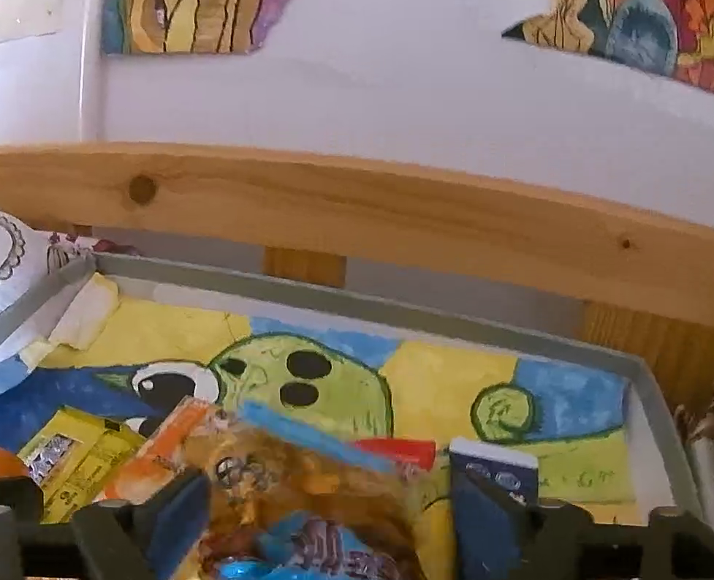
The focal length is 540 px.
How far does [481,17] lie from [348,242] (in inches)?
6.76

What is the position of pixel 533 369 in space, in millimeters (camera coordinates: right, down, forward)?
(99, 43, 295)

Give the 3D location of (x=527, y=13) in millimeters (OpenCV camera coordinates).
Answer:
(109, -179, 307)

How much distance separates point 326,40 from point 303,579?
12.53 inches

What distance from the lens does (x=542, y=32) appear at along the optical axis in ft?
1.014

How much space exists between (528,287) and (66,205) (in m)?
0.299

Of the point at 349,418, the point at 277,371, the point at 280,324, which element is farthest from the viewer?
the point at 280,324

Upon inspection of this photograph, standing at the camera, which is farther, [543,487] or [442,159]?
[442,159]

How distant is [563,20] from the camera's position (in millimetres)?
304

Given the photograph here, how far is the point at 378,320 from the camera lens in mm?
313

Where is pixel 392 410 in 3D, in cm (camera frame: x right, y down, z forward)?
(1.8, 6.1, 27.2)

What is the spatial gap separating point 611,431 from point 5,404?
0.322m

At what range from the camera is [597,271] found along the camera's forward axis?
0.281 m

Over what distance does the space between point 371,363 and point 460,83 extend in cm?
18.6

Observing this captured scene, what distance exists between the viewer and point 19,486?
144 millimetres

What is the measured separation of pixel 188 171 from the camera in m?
0.311

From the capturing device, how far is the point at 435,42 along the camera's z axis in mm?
325

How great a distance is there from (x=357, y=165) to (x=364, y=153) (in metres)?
0.066

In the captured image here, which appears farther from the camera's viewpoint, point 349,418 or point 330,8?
point 330,8

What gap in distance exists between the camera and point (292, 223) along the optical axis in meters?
0.310

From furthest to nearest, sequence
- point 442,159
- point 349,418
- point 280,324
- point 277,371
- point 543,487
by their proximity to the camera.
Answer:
point 442,159 → point 280,324 → point 277,371 → point 349,418 → point 543,487

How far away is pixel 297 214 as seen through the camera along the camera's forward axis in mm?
308

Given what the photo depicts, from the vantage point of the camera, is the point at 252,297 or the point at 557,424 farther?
the point at 252,297
